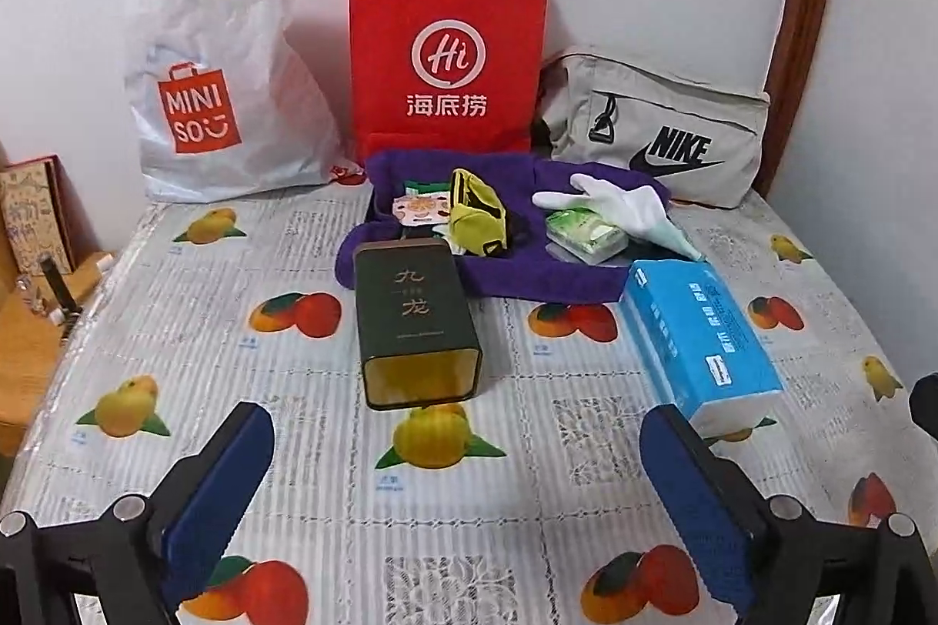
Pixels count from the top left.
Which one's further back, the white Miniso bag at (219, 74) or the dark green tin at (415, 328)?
The white Miniso bag
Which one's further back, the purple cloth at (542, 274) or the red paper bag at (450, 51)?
The red paper bag
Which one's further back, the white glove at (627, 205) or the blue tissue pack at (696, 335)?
The white glove
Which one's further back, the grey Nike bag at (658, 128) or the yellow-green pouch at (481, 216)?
The grey Nike bag
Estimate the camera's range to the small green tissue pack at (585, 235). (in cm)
About 45.6 cm
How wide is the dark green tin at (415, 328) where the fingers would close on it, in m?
About 0.080 m
